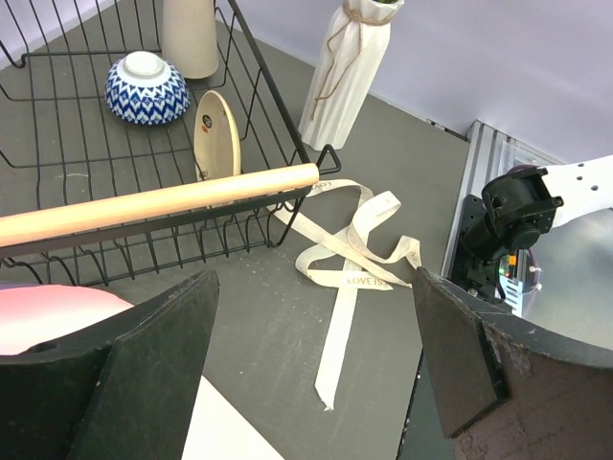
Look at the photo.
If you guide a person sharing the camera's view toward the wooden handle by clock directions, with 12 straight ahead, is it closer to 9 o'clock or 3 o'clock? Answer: 9 o'clock
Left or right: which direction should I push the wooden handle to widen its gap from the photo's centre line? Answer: left
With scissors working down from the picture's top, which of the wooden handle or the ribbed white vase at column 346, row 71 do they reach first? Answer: the ribbed white vase
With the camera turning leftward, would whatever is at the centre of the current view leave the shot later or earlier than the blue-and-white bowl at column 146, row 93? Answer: earlier
